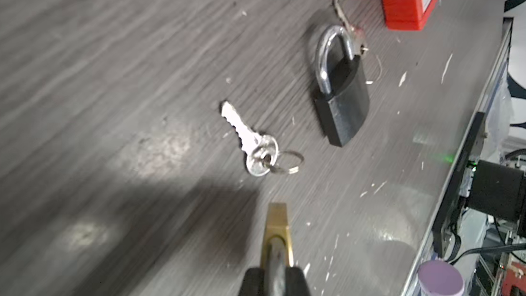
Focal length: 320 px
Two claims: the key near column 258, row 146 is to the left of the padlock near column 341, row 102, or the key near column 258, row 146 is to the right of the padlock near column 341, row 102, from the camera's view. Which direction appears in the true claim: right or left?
Left
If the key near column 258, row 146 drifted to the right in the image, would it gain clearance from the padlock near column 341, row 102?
No
